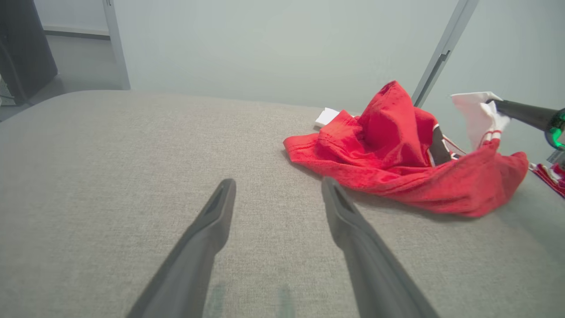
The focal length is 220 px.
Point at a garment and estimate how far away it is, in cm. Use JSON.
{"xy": [397, 150], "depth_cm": 22.6}
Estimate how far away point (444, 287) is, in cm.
17.2
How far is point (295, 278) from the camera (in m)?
0.16
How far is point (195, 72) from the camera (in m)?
0.64
